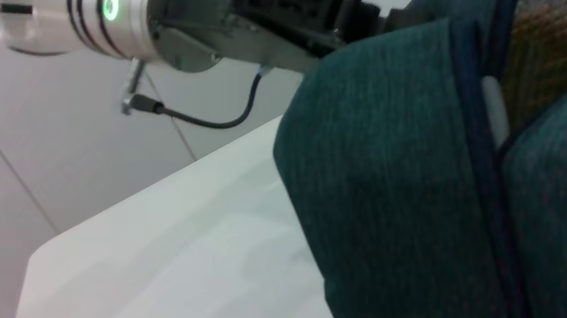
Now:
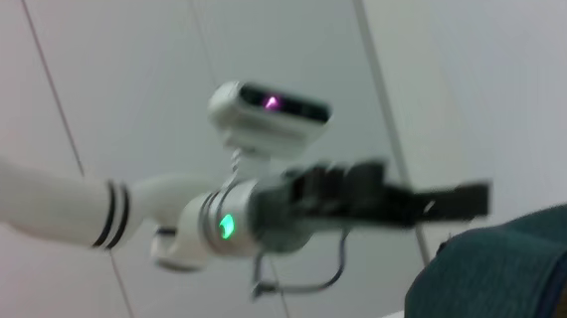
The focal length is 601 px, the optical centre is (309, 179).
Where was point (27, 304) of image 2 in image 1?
out of view
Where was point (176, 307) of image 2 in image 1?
[69, 163]
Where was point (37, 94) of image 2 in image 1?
out of view
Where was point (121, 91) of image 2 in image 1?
out of view
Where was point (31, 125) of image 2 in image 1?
out of view
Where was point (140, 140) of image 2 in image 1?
out of view
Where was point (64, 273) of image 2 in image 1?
out of view
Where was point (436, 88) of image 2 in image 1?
out of view
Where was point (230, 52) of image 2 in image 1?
out of view
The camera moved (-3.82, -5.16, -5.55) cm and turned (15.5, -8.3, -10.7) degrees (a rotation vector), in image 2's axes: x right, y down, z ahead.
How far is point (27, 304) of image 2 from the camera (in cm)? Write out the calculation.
Match in image 1: out of view, so can't triangulate
Depth by eye ≈ 144.9 cm
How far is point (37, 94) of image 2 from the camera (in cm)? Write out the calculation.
Match in image 1: out of view, so can't triangulate
Depth by eye ≈ 150.7 cm
